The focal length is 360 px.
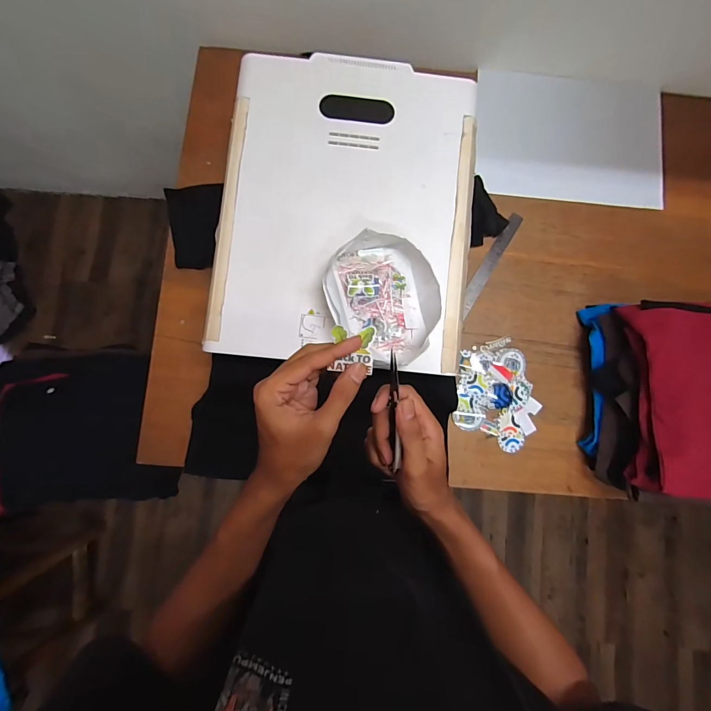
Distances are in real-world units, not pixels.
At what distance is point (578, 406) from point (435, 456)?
53.7 centimetres

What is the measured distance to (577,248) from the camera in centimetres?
76.2

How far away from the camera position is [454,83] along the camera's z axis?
602 mm

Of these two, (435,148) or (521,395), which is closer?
(435,148)

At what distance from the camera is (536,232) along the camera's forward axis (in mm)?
754

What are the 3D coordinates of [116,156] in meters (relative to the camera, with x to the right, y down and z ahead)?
(-1.067, -0.888, 1.598)

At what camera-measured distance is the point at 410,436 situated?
1.065ft

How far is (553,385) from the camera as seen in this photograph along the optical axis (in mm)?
733

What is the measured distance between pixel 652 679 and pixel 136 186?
10.035ft

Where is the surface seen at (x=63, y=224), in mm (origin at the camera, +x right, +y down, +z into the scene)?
(-1270, -568, 1560)

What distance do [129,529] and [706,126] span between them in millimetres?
2281

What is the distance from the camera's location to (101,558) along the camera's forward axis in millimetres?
1400

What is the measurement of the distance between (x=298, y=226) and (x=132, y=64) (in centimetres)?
157.7

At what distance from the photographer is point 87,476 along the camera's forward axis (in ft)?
3.068

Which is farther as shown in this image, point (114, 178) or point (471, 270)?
point (114, 178)

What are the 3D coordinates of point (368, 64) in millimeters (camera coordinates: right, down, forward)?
(21, -490, 604)

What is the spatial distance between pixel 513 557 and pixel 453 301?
4.378 feet

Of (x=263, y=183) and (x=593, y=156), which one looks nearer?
(x=263, y=183)

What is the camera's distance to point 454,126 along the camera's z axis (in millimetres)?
593

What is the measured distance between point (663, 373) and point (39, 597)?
1.797m

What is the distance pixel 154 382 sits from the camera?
69.6cm

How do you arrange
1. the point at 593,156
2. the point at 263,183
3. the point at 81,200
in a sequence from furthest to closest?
1. the point at 81,200
2. the point at 593,156
3. the point at 263,183

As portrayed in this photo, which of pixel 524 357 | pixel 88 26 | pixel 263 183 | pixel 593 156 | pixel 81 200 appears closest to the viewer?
pixel 263 183
